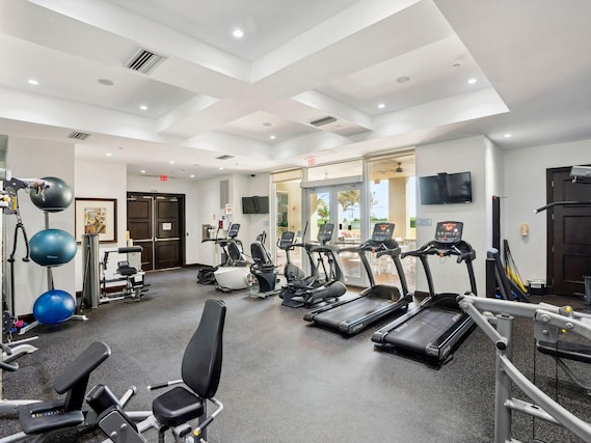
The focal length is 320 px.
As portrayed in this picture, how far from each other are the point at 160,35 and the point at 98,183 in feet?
19.4

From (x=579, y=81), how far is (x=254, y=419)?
4.65 m

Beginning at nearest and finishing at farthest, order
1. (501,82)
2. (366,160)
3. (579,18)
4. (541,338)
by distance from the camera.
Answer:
1. (541,338)
2. (579,18)
3. (501,82)
4. (366,160)

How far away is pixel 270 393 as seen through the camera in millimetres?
2920

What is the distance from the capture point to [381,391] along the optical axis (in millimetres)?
2902

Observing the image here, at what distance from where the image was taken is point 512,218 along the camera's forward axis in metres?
6.44

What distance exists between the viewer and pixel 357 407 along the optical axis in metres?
2.67

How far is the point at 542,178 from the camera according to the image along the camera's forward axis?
6.10 meters

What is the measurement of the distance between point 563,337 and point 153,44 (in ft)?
18.7

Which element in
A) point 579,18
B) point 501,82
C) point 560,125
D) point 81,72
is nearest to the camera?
point 579,18

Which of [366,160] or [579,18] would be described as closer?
[579,18]

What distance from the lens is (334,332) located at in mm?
4436

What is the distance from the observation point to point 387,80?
433 centimetres

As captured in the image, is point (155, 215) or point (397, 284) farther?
point (155, 215)

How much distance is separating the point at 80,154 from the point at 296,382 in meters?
6.56

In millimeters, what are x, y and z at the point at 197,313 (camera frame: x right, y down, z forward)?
(-1650, 1569, 5484)

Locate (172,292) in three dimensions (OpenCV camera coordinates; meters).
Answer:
(-2.73, 1.58, 7.25)

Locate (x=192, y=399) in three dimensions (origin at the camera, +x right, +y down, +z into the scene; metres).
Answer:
(-0.62, 1.08, 1.95)

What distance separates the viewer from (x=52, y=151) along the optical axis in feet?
18.4

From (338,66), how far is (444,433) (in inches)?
132

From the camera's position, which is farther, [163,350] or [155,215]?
[155,215]

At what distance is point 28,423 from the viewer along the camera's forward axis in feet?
6.91

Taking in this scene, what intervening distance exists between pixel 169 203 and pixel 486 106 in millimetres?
9296
